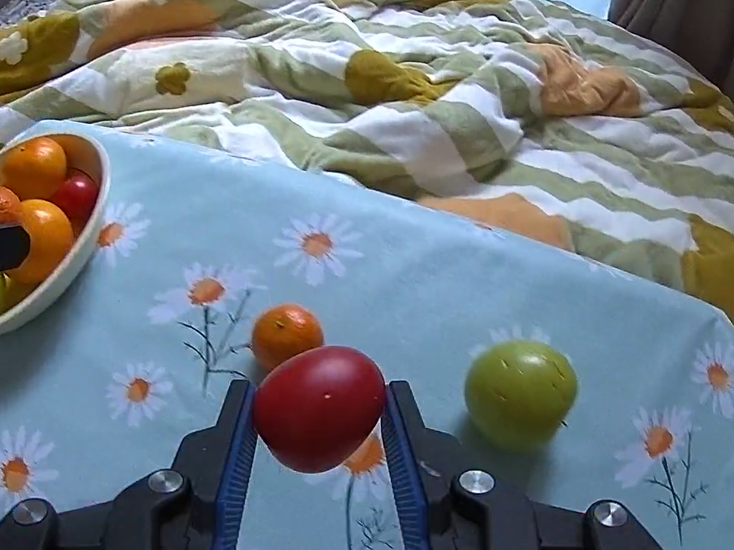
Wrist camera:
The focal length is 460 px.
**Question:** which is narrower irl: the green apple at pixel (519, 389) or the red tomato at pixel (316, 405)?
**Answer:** The red tomato

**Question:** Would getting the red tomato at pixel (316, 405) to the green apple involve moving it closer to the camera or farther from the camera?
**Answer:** Farther

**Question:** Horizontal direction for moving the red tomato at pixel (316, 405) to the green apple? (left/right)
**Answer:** Right

